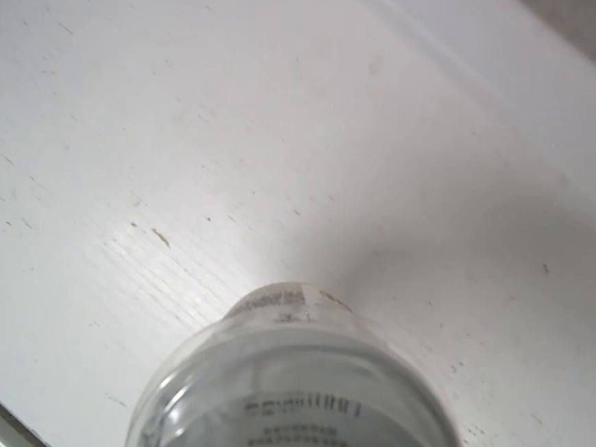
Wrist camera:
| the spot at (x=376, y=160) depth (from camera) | 17.8 centimetres. |
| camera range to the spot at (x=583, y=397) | 17.2 centimetres. |
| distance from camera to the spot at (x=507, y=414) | 17.6 centimetres. |
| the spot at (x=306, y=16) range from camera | 17.9 centimetres. |
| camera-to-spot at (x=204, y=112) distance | 18.8 centimetres. |
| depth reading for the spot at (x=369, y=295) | 18.2 centimetres. |
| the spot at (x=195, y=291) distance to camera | 19.4 centimetres. |
